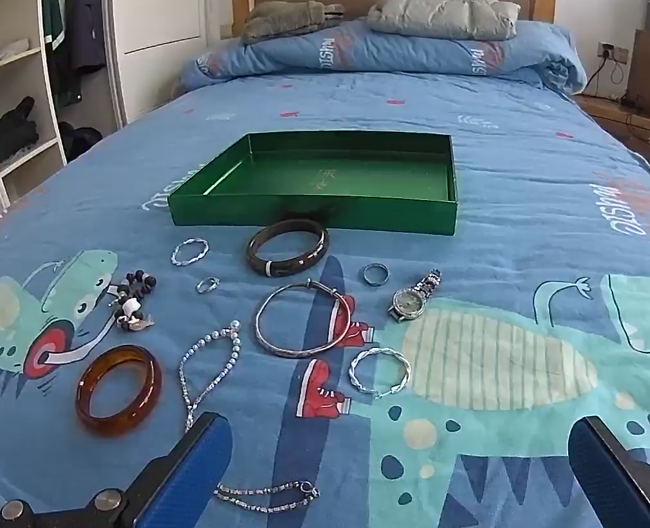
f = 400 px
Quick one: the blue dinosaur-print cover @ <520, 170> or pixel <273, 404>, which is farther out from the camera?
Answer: the blue dinosaur-print cover @ <520, 170>
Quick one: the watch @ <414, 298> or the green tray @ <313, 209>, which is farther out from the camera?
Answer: the green tray
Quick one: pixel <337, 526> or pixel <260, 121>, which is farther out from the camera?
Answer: pixel <260, 121>
